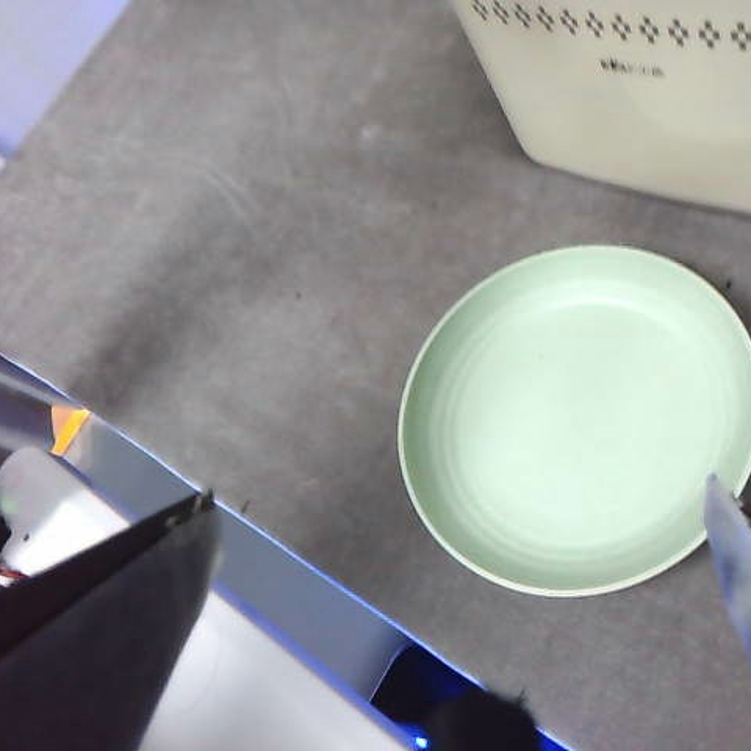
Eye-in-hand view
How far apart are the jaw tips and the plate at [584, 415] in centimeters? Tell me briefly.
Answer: Distance from the fingertips to the plate at [584, 415]: 26.9 centimeters.
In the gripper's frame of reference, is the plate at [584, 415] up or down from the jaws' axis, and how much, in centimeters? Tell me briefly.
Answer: Move the gripper 9.2 centimeters down.
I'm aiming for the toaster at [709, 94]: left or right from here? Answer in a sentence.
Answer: With the gripper as reference, the toaster at [709, 94] sits to the right.
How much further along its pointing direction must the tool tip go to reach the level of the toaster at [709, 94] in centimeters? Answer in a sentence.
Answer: Ignoring sideways offset, the toaster at [709, 94] is ahead of the fingertips along the tool axis by 22.7 centimeters.
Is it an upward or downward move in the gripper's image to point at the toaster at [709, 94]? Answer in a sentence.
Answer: To aim directly at the toaster at [709, 94], the end effector must shift, in its own camera frame, up.
